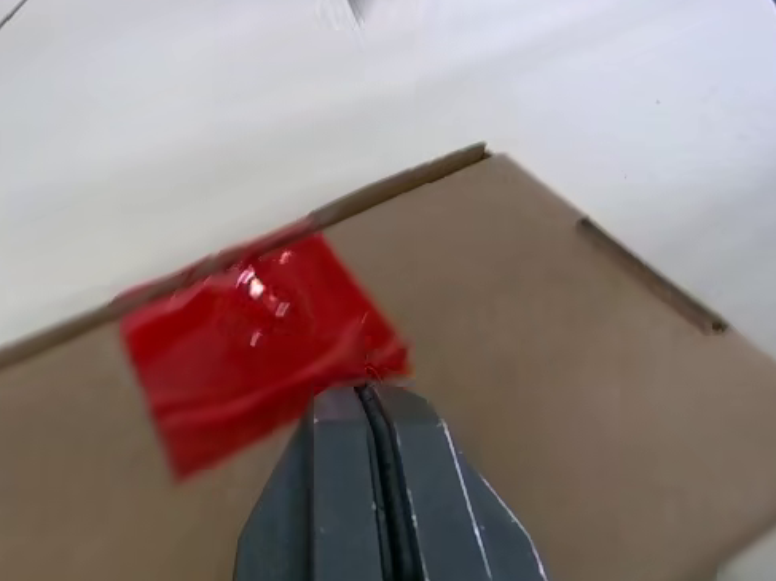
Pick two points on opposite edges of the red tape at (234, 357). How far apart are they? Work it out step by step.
Physical size ≈ 4.5 cm
Endpoints: (147, 399), (366, 295)
Apparent size = √((366 - 147)² + (399 - 295)²) = 242 px
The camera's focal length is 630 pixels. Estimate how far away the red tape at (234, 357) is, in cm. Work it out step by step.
Depth = focal length × physical size / apparent size = 630 × 4.5 / 242 = 11.7 cm
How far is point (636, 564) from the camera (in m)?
0.09
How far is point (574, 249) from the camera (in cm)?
12.6
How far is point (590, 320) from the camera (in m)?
0.11
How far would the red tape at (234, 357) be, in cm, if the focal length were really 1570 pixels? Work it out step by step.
Depth = focal length × physical size / apparent size = 1570 × 4.5 / 242 = 29.2 cm
